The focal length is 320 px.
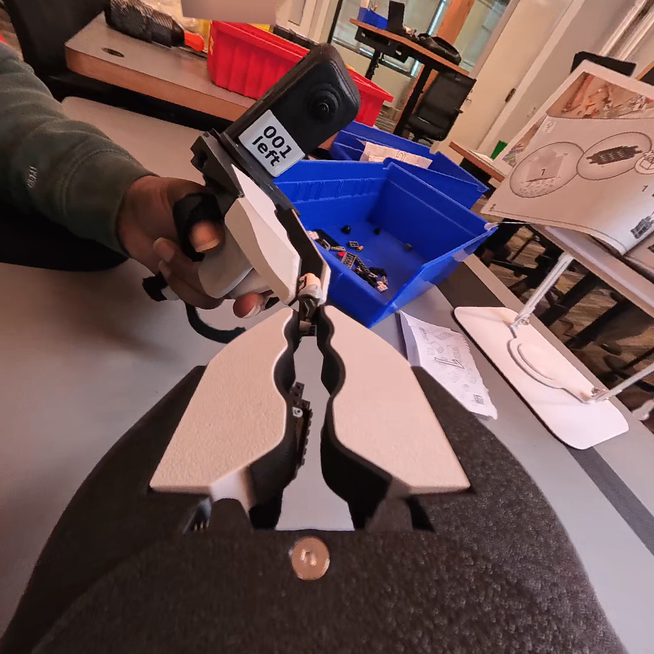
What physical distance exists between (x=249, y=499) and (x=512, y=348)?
0.474 metres

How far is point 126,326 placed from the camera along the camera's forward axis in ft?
0.847

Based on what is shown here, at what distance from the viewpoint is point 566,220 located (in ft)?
1.132

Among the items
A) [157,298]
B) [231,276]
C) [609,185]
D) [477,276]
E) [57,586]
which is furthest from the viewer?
[477,276]

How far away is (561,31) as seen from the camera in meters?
3.923

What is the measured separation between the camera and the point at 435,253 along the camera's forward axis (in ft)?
1.867

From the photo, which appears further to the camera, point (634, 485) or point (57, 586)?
point (634, 485)

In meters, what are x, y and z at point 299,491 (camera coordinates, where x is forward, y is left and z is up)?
(0.219, 0.020, -0.115)

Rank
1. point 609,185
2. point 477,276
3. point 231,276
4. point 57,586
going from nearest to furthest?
point 57,586 < point 231,276 < point 609,185 < point 477,276

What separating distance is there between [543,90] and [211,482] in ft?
19.605

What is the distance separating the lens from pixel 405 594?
0.149 feet

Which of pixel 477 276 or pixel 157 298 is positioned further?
pixel 477 276

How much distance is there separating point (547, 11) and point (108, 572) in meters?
6.252

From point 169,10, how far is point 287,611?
1247mm

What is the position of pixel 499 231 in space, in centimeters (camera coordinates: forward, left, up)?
(231.7, -119.5, 66.0)

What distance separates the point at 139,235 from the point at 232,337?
0.348 ft

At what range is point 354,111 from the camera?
21.3 centimetres

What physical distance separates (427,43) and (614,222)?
335.3 cm

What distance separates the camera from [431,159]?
2.599 feet

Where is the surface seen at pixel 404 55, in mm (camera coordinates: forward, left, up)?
(2878, -659, 2362)

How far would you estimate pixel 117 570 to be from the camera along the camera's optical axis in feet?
0.149

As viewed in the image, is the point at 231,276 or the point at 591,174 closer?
the point at 231,276

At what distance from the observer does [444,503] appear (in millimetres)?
61
